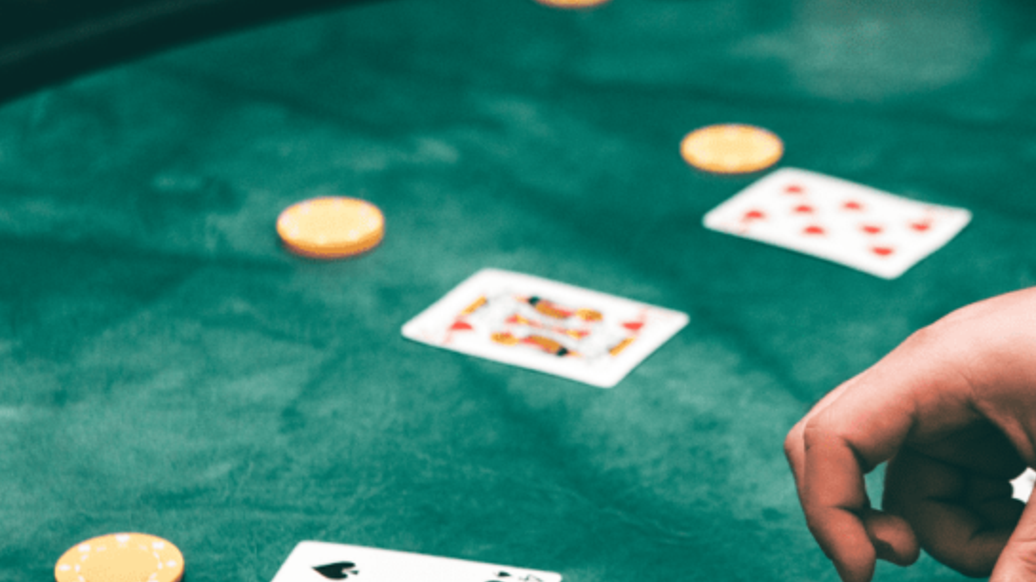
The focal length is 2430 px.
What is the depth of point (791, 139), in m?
1.078
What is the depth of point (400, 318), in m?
0.908
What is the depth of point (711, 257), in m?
0.971
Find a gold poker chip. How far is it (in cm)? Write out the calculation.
Location: (120, 571)
Edges: (57, 577), (183, 563)
Span in the image = sqrt((183 - 57)^2 + (577 - 563)^2) = 127 px
True span ≈ 3.8 cm
Depth = focal length * true span / span in the image = 2430 * 3.8 / 127 = 72.7 cm
